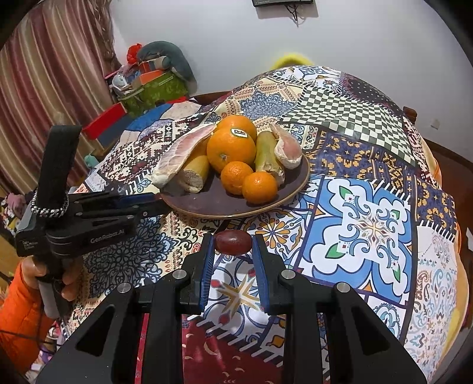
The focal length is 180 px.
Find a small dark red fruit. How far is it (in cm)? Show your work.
Position in the image: (232, 242)
Edge pixels: (233, 229), (233, 255)
Size in pixels = 255 - 229 = 26 px
Physical size ≈ 1.8 cm
Distance = focal length * physical size / size in pixels = 180 * 1.8 / 26 = 12.5 cm
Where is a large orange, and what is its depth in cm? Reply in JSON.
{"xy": [230, 144], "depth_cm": 20.3}
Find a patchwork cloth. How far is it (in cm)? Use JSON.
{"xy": [372, 221], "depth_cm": 14.3}
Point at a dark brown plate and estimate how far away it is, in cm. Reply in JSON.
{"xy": [212, 203], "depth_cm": 20.2}
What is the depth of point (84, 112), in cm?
119.8
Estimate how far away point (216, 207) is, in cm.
19.2
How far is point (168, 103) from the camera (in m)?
0.965
